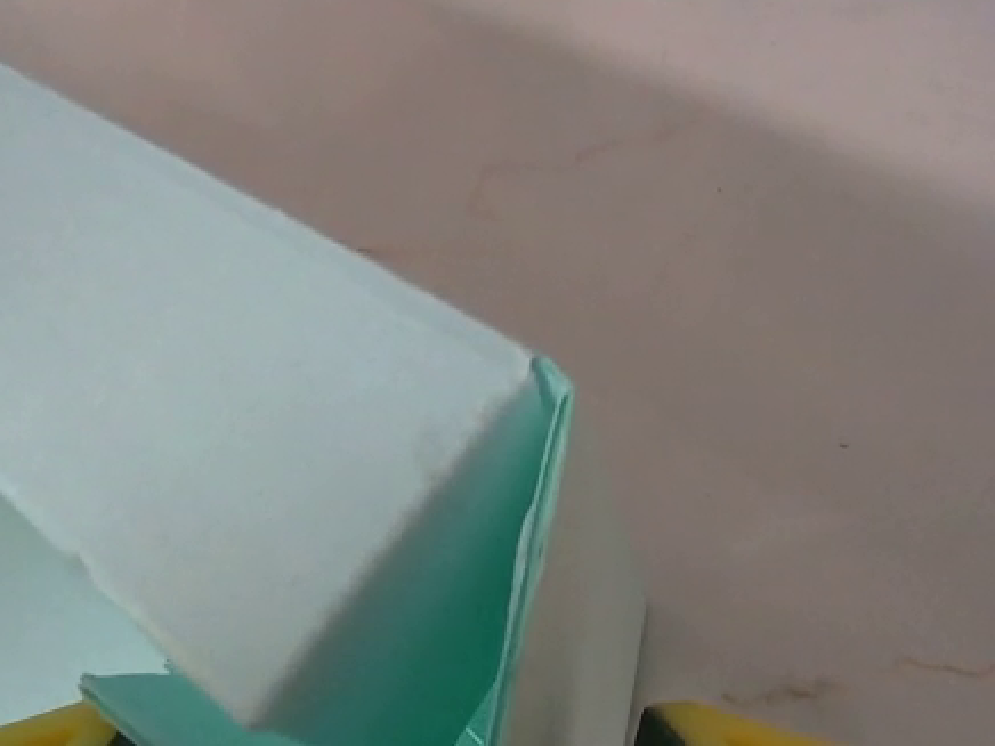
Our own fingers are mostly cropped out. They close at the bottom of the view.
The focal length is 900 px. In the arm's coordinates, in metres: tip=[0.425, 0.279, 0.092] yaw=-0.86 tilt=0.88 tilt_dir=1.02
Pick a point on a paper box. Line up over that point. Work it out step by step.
Paper box: pixel (213, 427)
Where the gripper would land: (401, 742)
Error right in the picture ≈ -0.008 m
Error up in the picture ≈ 0.026 m
Picture right, in the arm's axes = (cos(yaw), sin(yaw)) = (cos(-0.86), sin(-0.86)) = (0.652, -0.758)
Picture up, in the arm's axes = (-sin(yaw), cos(yaw)) = (0.758, 0.652)
Move = error right × picture right + error up × picture up = -0.008 × (0.652, -0.758) + 0.026 × (0.758, 0.652) = (0.014, 0.023) m
New position = tip + move = (0.425, 0.279) + (0.014, 0.023) = (0.439, 0.302) m
Distance to move = √(0.014² + 0.023²) = 0.027 m
Already lined up (within 0.02 m)? 0.027 ≥ 0.02, so no
